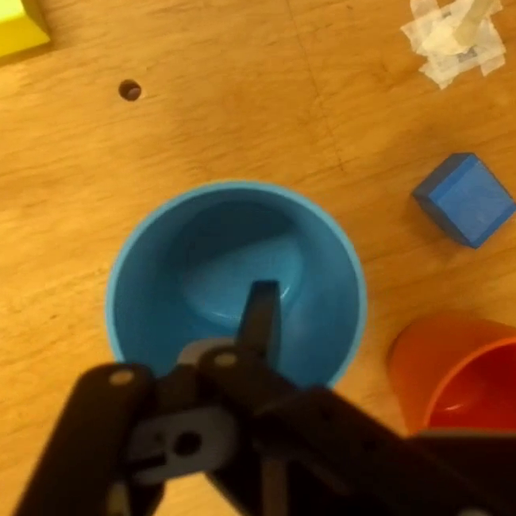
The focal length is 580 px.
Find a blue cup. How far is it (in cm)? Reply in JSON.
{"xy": [239, 232], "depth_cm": 25.5}
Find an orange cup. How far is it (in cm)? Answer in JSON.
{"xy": [483, 375], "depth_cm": 29.8}
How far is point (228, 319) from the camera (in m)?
0.262
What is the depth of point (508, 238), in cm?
29.5
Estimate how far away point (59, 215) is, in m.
0.263
